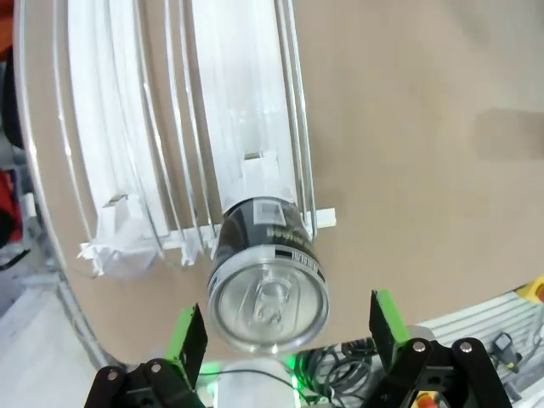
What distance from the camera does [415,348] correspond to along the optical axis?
97 millimetres

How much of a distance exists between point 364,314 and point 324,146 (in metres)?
0.190

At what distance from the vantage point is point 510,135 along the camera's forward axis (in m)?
0.263

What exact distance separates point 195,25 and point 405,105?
0.191 metres

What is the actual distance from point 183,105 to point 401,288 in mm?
286

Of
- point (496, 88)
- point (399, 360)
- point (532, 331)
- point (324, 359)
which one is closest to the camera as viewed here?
point (399, 360)

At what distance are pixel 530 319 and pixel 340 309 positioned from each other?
0.667m

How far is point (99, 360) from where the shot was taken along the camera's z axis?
4.651 feet

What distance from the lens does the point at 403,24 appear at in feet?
0.717

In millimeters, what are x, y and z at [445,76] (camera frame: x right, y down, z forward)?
(158, -135, 238)

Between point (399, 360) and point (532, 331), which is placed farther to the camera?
point (532, 331)

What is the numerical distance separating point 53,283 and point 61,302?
0.109m

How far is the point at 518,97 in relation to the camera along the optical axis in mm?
247

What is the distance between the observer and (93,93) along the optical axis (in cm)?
21.4

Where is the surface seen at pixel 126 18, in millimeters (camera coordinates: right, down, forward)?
(-127, -168, 195)

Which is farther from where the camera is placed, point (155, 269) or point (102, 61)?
point (155, 269)

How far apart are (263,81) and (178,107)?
0.235 ft

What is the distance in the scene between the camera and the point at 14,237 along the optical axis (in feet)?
3.180

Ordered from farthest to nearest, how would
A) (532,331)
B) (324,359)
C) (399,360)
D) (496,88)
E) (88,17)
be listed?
(532,331) > (324,359) > (496,88) > (88,17) > (399,360)

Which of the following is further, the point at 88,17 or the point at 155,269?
the point at 155,269

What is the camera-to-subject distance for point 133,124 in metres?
0.228

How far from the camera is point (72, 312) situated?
51.49 inches

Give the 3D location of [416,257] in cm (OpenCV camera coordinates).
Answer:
(14.7, 4.0, 30.4)
